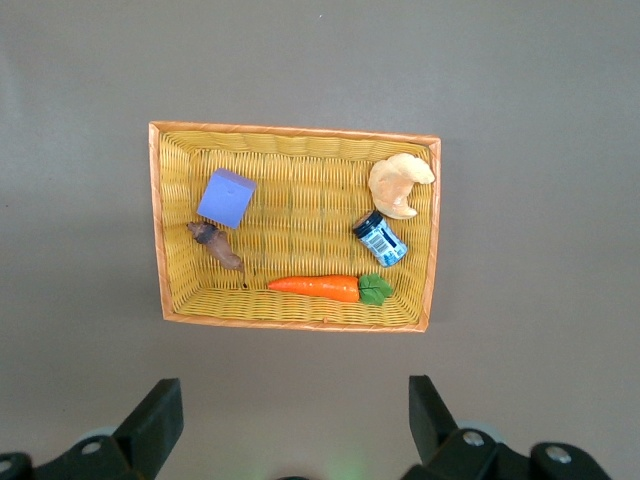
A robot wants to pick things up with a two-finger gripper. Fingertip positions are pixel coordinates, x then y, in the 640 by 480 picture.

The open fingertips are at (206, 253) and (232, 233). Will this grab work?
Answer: Yes

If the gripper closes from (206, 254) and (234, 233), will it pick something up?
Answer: Yes

